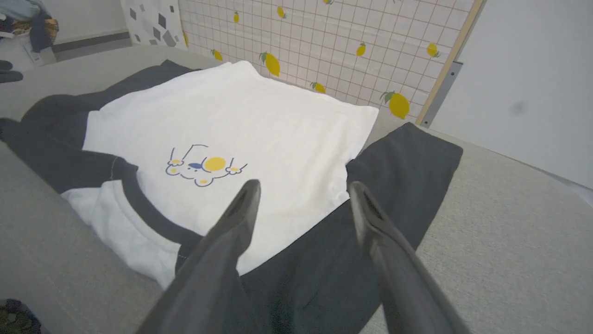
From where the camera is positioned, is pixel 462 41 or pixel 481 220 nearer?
pixel 481 220

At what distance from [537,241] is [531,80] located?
35.94 inches

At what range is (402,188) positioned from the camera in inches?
10.30

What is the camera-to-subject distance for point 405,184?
0.874 ft

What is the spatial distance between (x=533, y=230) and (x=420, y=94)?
0.703m

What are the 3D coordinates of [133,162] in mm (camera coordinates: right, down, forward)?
(-183, -3, 254)

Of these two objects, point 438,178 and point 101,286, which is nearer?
point 101,286

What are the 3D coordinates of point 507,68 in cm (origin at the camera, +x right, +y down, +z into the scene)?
(79.0, -36.0, 81.2)

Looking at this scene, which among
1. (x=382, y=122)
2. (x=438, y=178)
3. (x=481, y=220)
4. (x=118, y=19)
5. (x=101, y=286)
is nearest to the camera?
(x=101, y=286)

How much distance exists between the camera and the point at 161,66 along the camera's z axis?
454mm

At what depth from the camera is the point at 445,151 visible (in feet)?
1.128

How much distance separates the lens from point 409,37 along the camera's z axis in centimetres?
76.0

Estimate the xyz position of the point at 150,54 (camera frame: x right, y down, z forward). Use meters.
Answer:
(-0.352, -0.271, 0.545)

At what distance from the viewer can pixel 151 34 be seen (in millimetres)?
1382

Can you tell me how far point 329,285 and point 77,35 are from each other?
2374 millimetres

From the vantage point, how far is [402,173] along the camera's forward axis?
10.98 inches

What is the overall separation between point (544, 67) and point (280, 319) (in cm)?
117.0

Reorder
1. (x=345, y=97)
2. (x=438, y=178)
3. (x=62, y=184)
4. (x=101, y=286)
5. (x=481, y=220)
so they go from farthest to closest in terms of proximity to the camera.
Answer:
(x=345, y=97) > (x=438, y=178) > (x=481, y=220) > (x=62, y=184) > (x=101, y=286)

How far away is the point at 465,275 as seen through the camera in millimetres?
197

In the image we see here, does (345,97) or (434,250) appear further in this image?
(345,97)

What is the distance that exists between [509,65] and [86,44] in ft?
8.376

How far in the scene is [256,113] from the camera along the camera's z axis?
355 mm

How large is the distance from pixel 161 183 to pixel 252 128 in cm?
13.5
